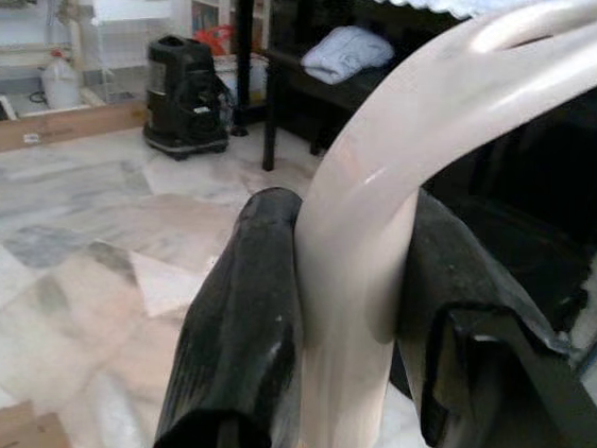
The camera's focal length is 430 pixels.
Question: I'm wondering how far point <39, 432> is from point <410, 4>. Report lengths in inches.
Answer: 47.1

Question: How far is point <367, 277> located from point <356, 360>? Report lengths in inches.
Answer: 0.8

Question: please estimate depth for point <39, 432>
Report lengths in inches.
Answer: 27.3

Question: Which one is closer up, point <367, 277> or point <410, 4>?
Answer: point <367, 277>

